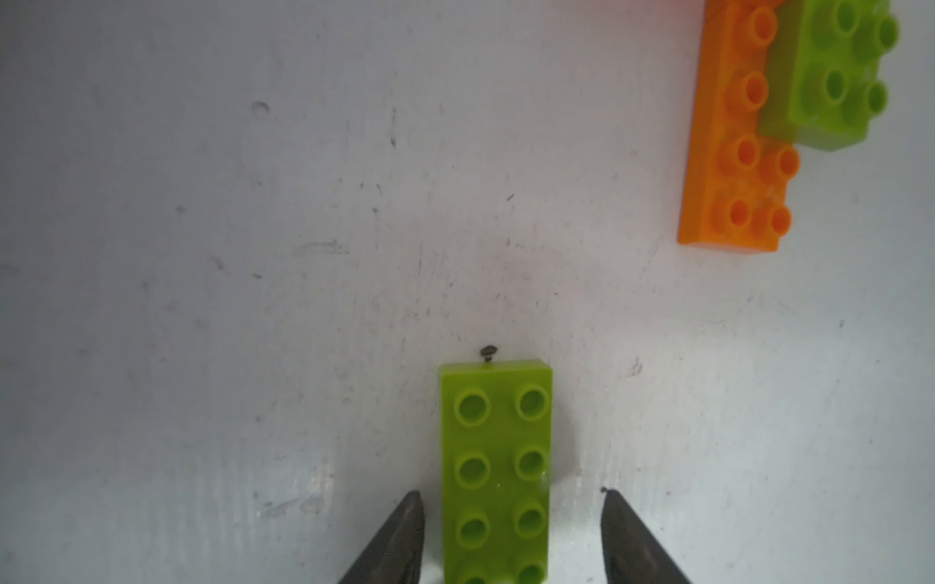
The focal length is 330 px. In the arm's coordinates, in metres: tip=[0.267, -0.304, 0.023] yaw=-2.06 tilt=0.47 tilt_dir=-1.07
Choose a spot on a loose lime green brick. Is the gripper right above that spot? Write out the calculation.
Loose lime green brick: at (495, 470)
Going straight down, the gripper lands at: (491, 495)
Offset right in the picture ~ 0.000 m
Offset up in the picture ~ 0.011 m
Picture right, in the arm's axes = (cos(yaw), sin(yaw)) = (cos(-2.06), sin(-2.06)) = (-0.470, -0.883)
Picture up, in the arm's axes = (-sin(yaw), cos(yaw)) = (0.883, -0.470)
Move = offset right * picture right + offset up * picture up = 0.000 * (-0.470, -0.883) + 0.011 * (0.883, -0.470) = (0.010, -0.005) m
Goal = tip + move = (0.267, -0.304) + (0.010, -0.005) = (0.277, -0.309) m
Distance to move = sqrt(0.010**2 + (-0.005)**2) = 0.011 m
Lined up (within 0.02 m)? 0.011 < 0.02, so yes
